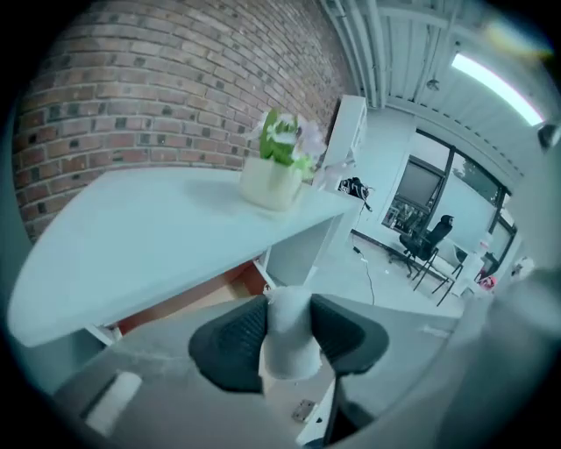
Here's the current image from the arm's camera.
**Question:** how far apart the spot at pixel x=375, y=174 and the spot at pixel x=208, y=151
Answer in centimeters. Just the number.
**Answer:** 254.3

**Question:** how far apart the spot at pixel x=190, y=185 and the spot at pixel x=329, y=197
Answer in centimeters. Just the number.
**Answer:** 64.7

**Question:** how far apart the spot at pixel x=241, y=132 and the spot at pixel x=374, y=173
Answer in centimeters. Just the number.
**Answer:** 235.8

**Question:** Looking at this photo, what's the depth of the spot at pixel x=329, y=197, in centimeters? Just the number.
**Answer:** 70.3

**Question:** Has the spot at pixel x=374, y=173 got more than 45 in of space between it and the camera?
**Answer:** yes

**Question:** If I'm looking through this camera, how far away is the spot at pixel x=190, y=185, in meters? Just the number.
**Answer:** 0.259

